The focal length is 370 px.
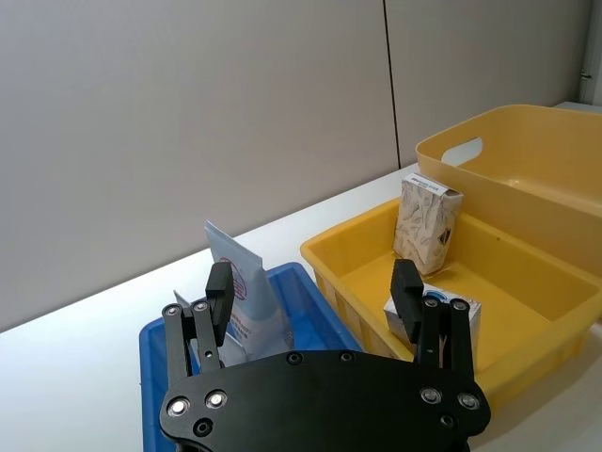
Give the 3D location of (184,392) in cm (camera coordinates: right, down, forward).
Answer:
(-3.7, 5.2, 11.7)

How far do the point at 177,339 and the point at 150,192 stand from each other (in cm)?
39.2

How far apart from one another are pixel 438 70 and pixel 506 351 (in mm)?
493

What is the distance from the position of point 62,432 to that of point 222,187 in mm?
339

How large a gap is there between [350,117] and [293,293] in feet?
1.059

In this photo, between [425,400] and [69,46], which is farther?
[69,46]

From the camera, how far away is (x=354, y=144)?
628 mm

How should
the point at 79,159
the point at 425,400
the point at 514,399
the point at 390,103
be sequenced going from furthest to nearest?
the point at 390,103 > the point at 79,159 > the point at 514,399 > the point at 425,400

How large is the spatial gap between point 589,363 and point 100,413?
462 millimetres

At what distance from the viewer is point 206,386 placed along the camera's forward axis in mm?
118

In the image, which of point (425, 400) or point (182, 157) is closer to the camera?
point (425, 400)

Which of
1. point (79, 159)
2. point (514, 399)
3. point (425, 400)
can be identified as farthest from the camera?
point (79, 159)

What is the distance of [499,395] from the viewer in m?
0.275

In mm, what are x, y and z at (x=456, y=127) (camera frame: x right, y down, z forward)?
(187, -119, 441)

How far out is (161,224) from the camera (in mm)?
523

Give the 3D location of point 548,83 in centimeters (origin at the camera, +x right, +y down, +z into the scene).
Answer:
(54.7, -31.6, 80.5)

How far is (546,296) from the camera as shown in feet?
1.101

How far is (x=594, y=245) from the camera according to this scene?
283 mm

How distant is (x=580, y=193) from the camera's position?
17.27 inches

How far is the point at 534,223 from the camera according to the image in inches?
12.55

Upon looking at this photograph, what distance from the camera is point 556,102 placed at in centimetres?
84.2

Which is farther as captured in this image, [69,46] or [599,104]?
[599,104]

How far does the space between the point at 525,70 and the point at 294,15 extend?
1.780 feet
